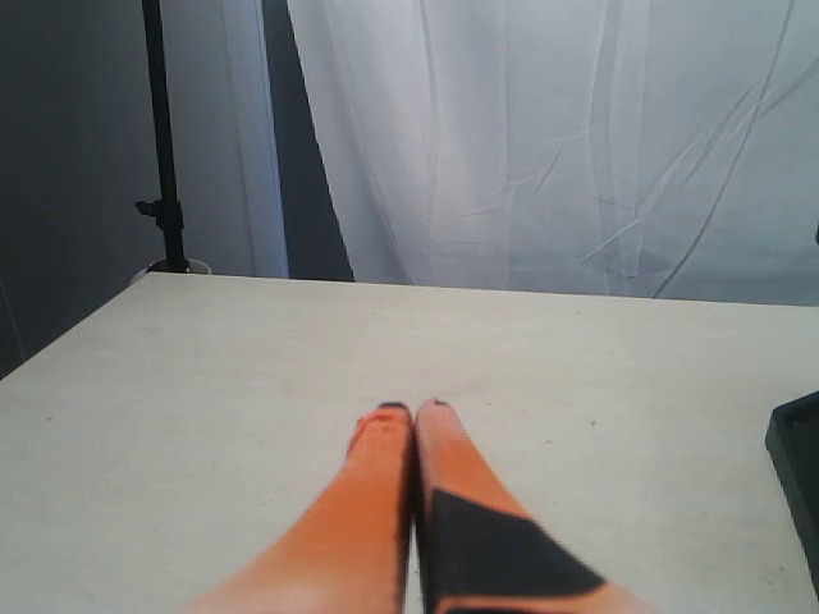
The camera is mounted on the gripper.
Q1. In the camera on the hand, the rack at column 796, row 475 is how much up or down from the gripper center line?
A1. Down: 7.5 in

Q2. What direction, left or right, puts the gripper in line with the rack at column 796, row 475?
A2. Right

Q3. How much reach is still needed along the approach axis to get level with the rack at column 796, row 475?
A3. 9.3 in

